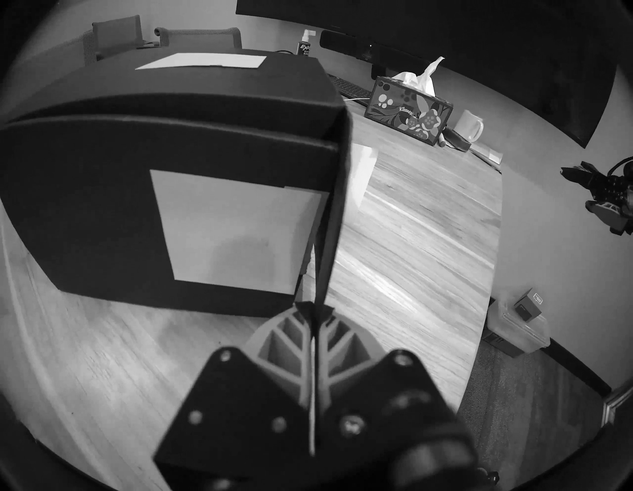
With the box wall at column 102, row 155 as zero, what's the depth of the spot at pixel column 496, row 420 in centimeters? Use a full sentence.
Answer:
Along the viewing axis, the spot at pixel column 496, row 420 lies beyond the box wall at column 102, row 155 by 75.5 cm.
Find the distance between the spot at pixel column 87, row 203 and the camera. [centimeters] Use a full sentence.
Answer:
Looking through the camera, the spot at pixel column 87, row 203 is about 10.4 cm away.
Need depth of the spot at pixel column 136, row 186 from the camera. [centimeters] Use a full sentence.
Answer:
Along the camera's viewing axis, the spot at pixel column 136, row 186 is 10.2 cm out.
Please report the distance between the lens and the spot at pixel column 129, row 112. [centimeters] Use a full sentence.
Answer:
In camera coordinates, the spot at pixel column 129, row 112 has a depth of 8.4 cm.
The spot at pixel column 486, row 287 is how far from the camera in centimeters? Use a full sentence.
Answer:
The depth of the spot at pixel column 486, row 287 is 29.1 cm.
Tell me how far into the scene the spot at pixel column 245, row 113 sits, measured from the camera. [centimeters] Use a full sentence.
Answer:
The distance from the camera to the spot at pixel column 245, row 113 is 9.3 cm.
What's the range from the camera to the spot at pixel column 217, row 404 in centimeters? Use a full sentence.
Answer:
The z-distance from the camera to the spot at pixel column 217, row 404 is 6.0 cm.
